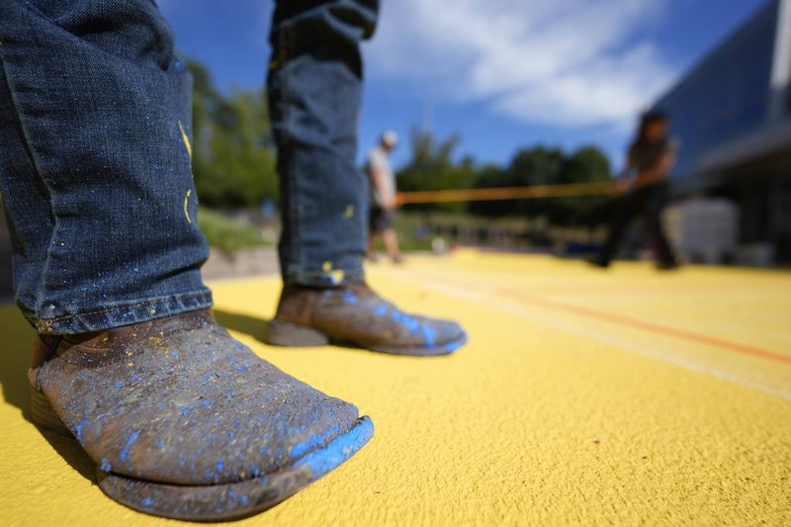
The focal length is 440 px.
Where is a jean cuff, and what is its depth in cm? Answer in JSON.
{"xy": [125, 312], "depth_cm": 45.1}
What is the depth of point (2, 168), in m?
0.453
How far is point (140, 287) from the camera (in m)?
0.461
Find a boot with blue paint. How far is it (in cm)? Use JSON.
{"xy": [189, 416], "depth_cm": 40.4}
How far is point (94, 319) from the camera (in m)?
0.436
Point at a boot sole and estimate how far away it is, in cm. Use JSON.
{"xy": [215, 493], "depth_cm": 36.1}
